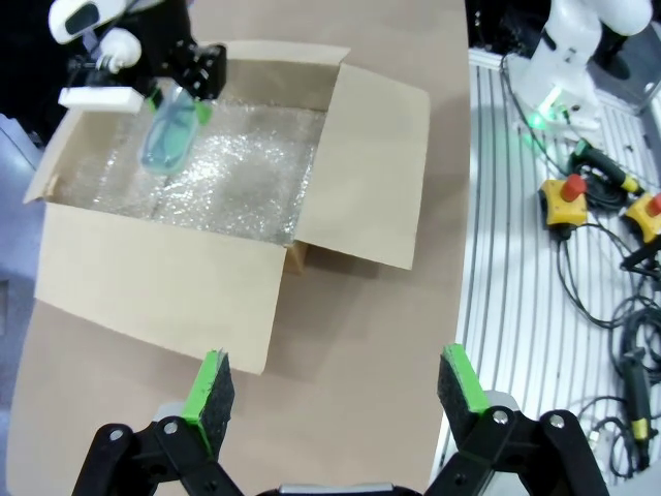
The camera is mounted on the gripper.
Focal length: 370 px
Query: Give a pixel on the box, and its distance along the optical axis in cm. It may not be in the frame, in which case answer can't see it.
Result: (x=156, y=280), 36.7 centimetres
Query: How far away from the viewer does the spot at pixel (x=233, y=145) sit in cm? Just the number.
Result: 51.4
